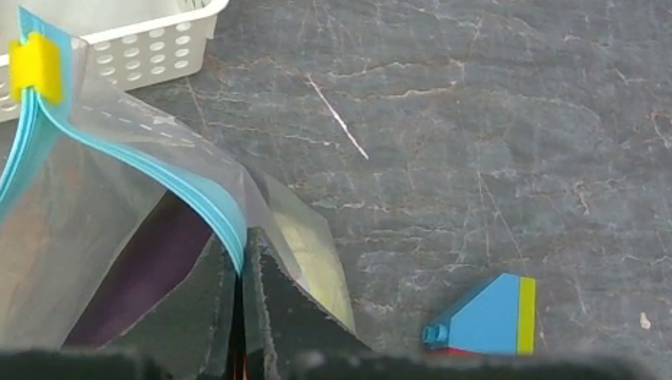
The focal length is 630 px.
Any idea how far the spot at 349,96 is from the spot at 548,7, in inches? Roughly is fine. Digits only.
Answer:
7
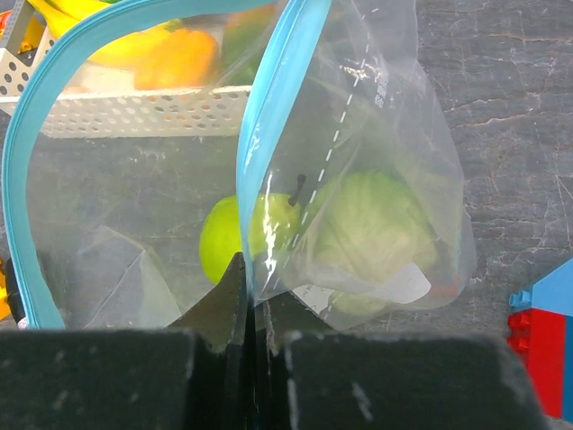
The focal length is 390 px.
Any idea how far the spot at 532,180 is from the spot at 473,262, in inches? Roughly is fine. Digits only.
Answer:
3
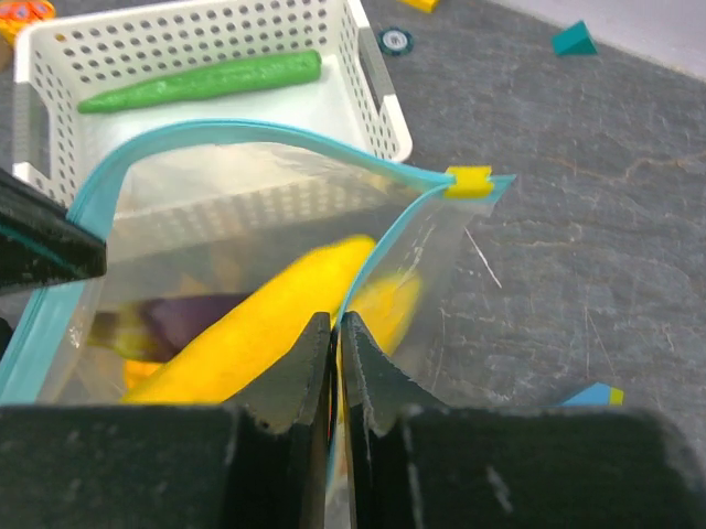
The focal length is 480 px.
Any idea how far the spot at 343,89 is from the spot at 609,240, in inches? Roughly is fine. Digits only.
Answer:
12
